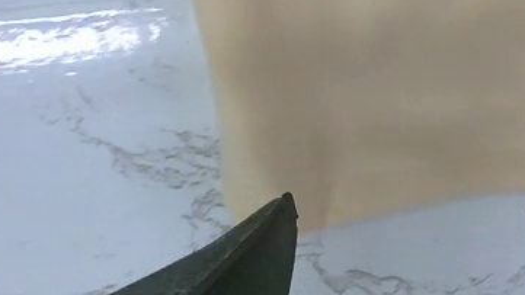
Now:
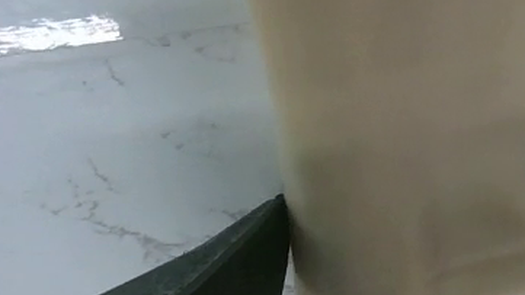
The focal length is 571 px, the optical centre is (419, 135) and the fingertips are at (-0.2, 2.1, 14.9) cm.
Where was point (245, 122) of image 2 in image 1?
[189, 65]
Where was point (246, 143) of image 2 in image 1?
[189, 80]
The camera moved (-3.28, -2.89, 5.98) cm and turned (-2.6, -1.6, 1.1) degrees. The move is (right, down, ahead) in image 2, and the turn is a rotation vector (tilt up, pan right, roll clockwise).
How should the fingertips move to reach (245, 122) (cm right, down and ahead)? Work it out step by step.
Match in image 1: (189, 65)
Lens distortion: small
Without the rotation = (189, 65) rotated by (2.6, 1.6, -1.1) degrees = (204, 44)
Shift in y = 44 - 122 = -78 px
Pixels from centre = 44 - 135 = -91 px
Depth = (focal length * move down - pixels from centre * move ahead) / shift = (571 * (-2.89) - (-91) * 5.98) / (-78) = (-1650.19 - (-544.18)) / (-78) = -1106.01 / (-78) = 14.2 cm
Right of the camera = (x - centre x) * depth / focal length = (245 - 419) * 14.2 / 571 = -4.3 cm
Down from the camera = (y - centre y) * depth / focal length = (122 - 135) * 14.2 / 571 = -0.3 cm
From the fingertips = (right, down, depth) - fingertips = (-4.3, -0.3, 14.2) - (-0.2, 2.1, 14.9) = (-4.1, -2.4, -0.7) cm
Would the fingertips close on that exact spot? no
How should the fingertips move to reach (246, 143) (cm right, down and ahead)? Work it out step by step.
Match in image 1: (189, 80)
Lens distortion: small
Without the rotation = (189, 80) rotated by (2.6, 1.6, -1.1) degrees = (205, 59)
Shift in y = 59 - 143 = -84 px
Pixels from centre = 59 - 135 = -76 px
Depth = (focal length * move down - pixels from centre * move ahead) / shift = (571 * (-2.89) - (-76) * 5.98) / (-84) = (-1650.19 - (-454.48)) / (-84) = -1195.71 / (-84) = 14.2 cm
Right of the camera = (x - centre x) * depth / focal length = (246 - 419) * 14.2 / 571 = -4.3 cm
Down from the camera = (y - centre y) * depth / focal length = (143 - 135) * 14.2 / 571 = 0.2 cm
From the fingertips = (right, down, depth) - fingertips = (-4.3, 0.2, 14.2) - (-0.2, 2.1, 14.9) = (-4.1, -1.9, -0.7) cm
Would the fingertips close on that exact spot? maybe
